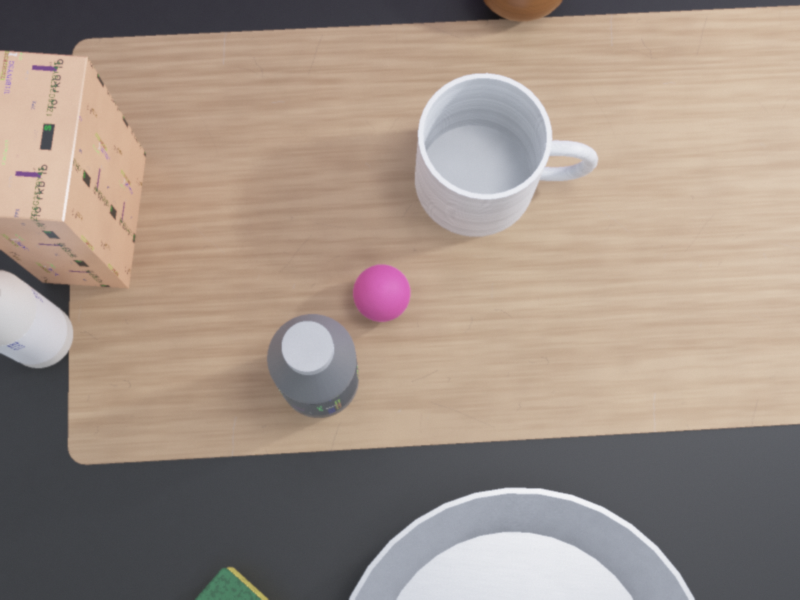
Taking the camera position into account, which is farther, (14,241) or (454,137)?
(454,137)

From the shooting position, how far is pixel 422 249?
77.5 centimetres

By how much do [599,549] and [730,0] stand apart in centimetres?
42.5

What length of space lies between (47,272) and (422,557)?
1.040 ft

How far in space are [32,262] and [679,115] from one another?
47.1 centimetres

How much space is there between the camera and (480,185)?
2.566 ft

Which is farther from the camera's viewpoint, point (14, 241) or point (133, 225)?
point (133, 225)

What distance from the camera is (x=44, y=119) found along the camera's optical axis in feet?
2.043

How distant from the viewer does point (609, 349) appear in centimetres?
76.0

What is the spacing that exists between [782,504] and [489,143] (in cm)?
32.5

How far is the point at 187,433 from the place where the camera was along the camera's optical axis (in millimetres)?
743

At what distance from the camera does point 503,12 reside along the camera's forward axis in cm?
78.2

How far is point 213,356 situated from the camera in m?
0.755

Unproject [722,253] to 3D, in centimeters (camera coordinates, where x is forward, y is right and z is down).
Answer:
(77.7, 23.2, -3.3)

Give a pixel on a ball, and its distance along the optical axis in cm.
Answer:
[381,293], 72.7 cm

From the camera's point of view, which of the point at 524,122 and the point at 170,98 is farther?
the point at 170,98

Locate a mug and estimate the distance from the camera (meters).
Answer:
(487, 154), 0.788 meters

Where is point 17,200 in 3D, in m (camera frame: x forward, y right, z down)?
(0.611, -0.216, -0.056)

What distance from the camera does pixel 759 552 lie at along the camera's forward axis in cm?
73.1
